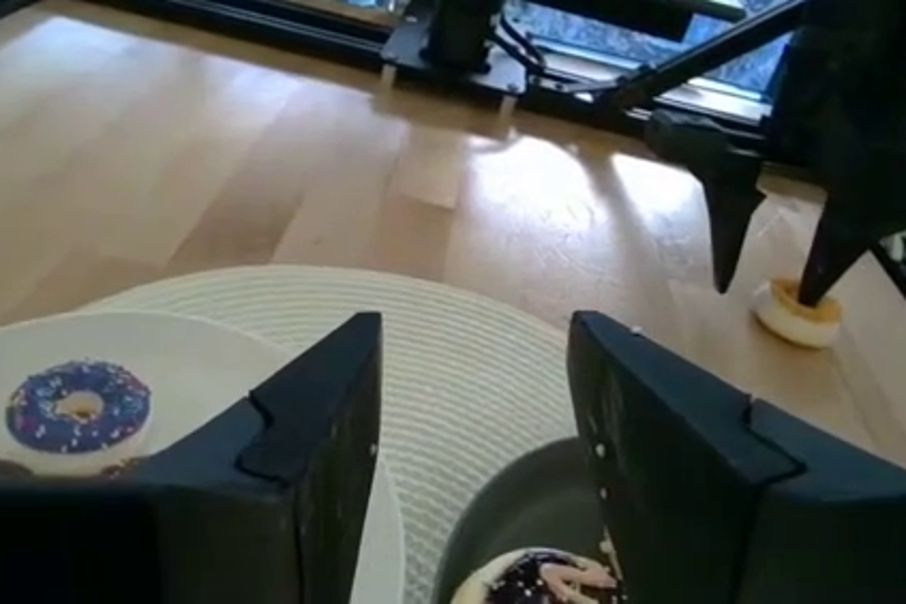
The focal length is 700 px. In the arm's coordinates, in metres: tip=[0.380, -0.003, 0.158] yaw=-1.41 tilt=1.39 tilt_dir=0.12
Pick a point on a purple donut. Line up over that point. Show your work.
Purple donut: at (80, 408)
Spot straight below the gripper: below the image
Gap right in the image ≈ -0.105 m
Gap up in the image ≈ 0.099 m
Image right, in the arm's axes = (cos(yaw), sin(yaw)) = (cos(-1.41), sin(-1.41)) = (0.160, -0.987)
Image up, in the arm's axes = (-sin(yaw), cos(yaw)) = (0.987, 0.160)
Move = gap right × image right + gap up × image up = -0.105 × (0.160, -0.987) + 0.099 × (0.987, 0.160) = (0.081, 0.119) m
Goal = tip + move = (0.380, -0.003) + (0.081, 0.119) = (0.461, 0.116) m
Distance to move = √(0.081² + 0.119²) = 0.144 m
Lined up already (within 0.02 m)? 0.144 ≥ 0.02, so no
